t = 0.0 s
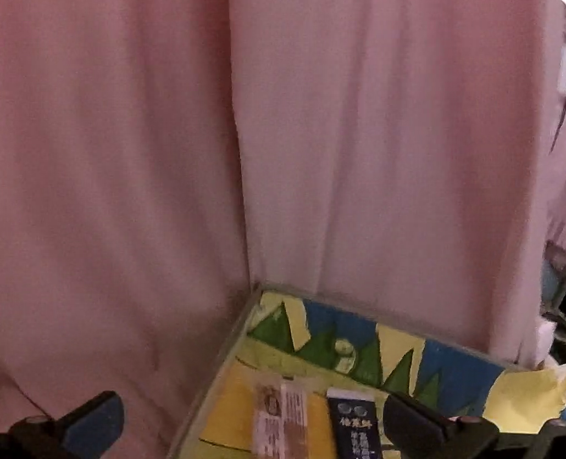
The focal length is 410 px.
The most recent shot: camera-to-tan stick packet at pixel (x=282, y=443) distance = 25 cm
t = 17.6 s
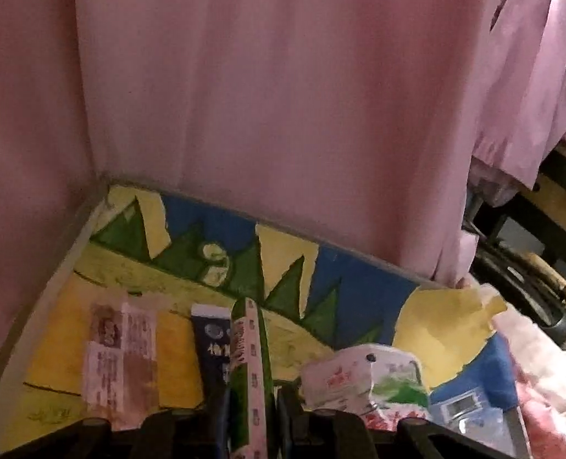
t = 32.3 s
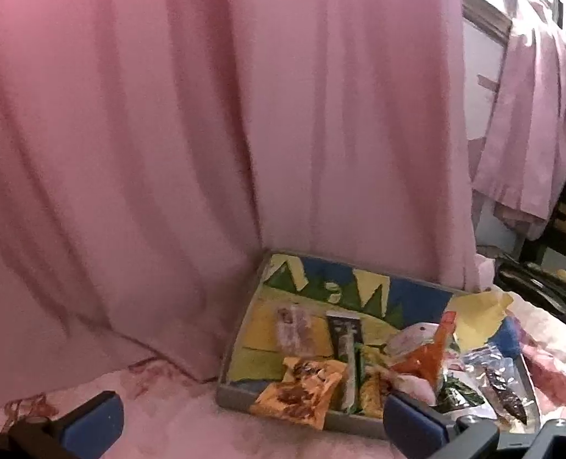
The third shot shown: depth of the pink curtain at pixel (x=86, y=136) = 34 cm
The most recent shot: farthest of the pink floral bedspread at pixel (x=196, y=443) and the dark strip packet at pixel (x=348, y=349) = the dark strip packet
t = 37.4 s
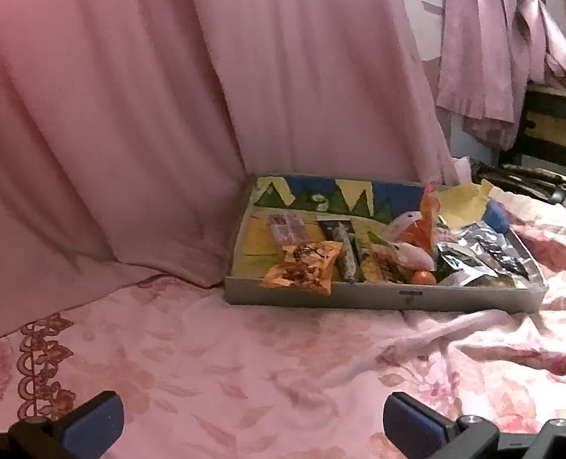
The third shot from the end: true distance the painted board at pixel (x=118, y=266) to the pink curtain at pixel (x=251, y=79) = 16 cm
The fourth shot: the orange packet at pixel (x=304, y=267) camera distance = 38 cm
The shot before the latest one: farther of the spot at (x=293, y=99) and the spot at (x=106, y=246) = the spot at (x=293, y=99)
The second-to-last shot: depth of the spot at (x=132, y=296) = 43 cm
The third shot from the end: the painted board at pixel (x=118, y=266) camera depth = 27 cm
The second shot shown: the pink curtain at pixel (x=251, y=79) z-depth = 29 cm
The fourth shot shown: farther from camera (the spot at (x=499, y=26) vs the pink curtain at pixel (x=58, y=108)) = the spot at (x=499, y=26)
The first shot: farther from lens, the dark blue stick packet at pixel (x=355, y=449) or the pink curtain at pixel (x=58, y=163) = the dark blue stick packet
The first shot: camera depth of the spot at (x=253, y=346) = 36 cm
